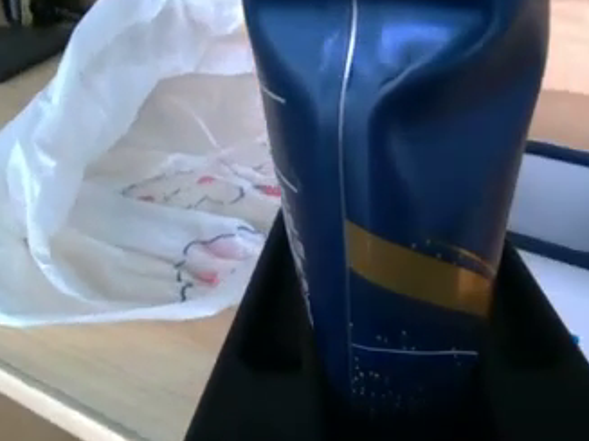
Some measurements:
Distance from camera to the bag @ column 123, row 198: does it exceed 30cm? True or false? true
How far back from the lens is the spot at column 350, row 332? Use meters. 0.072m or so.
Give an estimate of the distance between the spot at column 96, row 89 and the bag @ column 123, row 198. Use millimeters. Roughly 85mm in a straight line.
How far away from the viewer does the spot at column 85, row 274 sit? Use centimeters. It's roughly 33.0cm from the lens.
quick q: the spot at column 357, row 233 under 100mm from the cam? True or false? true
